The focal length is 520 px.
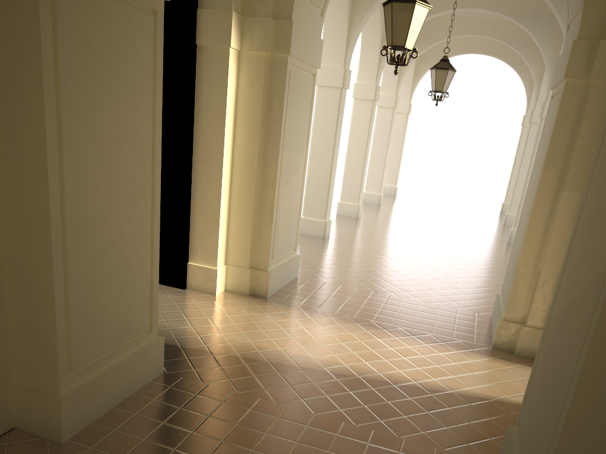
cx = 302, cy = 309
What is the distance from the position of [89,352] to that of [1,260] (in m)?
1.02

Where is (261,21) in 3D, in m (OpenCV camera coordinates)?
(-0.56, -3.94, 7.08)

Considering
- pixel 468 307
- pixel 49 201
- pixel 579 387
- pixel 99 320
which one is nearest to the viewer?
pixel 579 387

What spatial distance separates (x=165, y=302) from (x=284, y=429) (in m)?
3.55

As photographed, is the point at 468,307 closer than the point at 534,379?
No

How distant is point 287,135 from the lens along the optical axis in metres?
7.85

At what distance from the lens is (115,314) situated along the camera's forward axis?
4710 millimetres

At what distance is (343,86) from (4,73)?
974 cm

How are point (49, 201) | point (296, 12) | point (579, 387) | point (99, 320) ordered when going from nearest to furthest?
point (579, 387) < point (49, 201) < point (99, 320) < point (296, 12)

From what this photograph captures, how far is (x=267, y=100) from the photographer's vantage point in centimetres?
750

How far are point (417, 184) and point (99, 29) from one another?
28.9 m

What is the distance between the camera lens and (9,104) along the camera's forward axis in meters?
3.56

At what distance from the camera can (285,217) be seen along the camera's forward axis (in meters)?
8.52

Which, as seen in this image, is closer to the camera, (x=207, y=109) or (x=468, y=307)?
(x=207, y=109)

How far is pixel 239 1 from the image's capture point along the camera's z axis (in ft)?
23.1

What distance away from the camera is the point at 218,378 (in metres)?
5.66

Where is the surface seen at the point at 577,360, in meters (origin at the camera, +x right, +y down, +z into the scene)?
(1.60, 0.30, 3.01)

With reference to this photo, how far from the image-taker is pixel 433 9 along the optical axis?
14.4 metres

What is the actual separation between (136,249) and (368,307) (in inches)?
181

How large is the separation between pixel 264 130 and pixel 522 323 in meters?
4.64

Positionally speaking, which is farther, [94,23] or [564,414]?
[94,23]

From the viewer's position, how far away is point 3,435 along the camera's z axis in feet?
14.2

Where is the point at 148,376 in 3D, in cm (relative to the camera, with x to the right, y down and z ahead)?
(-161, 70, 538)
